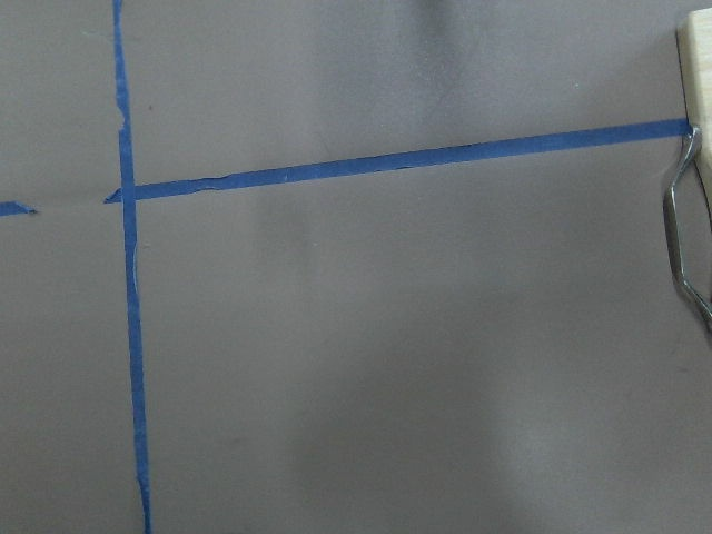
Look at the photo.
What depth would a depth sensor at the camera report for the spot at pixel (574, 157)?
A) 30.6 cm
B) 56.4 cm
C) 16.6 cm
A)
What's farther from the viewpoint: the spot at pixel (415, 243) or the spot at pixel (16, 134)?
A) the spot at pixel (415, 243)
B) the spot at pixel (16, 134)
B)
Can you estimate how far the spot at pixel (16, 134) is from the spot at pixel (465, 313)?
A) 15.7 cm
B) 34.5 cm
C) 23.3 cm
B)
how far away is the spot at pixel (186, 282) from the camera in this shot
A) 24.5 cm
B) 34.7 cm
B)
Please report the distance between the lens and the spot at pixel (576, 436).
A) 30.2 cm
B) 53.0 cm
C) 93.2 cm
A)
